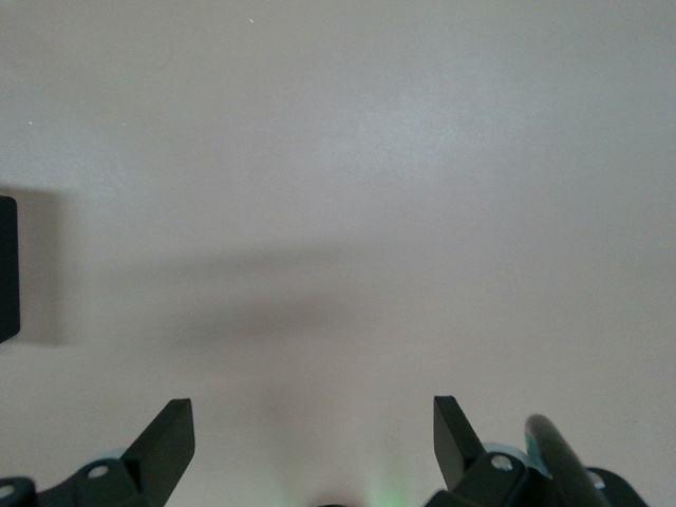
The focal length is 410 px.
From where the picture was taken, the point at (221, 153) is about 606mm away.
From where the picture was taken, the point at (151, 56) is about 584mm away.
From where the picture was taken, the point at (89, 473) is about 103mm away.
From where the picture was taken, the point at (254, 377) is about 663mm away.
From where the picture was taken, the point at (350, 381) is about 660mm away.
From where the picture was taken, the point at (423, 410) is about 666mm away.
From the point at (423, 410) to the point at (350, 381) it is 129mm.
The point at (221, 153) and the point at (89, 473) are 555mm apart.
